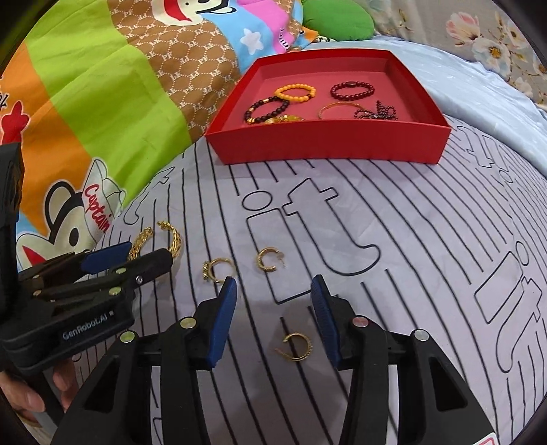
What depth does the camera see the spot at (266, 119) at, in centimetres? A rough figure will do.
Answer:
25 centimetres, roughly.
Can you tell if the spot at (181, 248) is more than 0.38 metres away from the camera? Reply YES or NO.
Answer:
NO
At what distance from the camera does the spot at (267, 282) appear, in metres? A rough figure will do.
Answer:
The depth is 0.14 metres.
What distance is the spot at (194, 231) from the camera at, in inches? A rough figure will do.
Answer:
I'd estimate 7 inches.
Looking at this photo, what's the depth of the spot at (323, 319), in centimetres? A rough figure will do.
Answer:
The spot at (323, 319) sits about 9 centimetres away.
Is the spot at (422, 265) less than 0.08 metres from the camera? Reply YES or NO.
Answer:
NO
